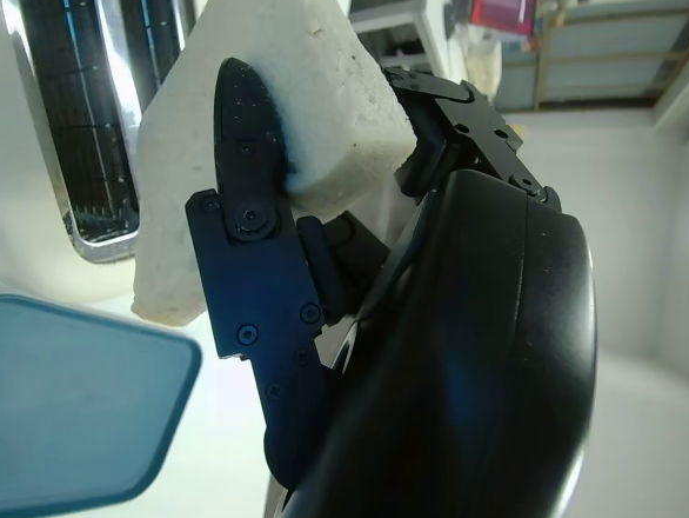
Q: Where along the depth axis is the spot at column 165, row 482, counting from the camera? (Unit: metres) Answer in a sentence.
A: The spot at column 165, row 482 appears at a camera distance of 0.426 metres.
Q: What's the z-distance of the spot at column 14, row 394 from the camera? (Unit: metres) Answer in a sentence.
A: The camera sees the spot at column 14, row 394 at a depth of 0.276 metres.
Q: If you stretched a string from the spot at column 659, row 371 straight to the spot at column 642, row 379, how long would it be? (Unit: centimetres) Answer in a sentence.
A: The real-world distance between the spot at column 659, row 371 and the spot at column 642, row 379 is approximately 26.5 centimetres.
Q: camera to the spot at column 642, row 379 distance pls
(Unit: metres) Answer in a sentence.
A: From where the picture was taken, the spot at column 642, row 379 is about 3.073 metres away.
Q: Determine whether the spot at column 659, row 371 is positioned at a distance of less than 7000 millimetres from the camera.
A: yep
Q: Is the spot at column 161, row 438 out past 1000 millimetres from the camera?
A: nope
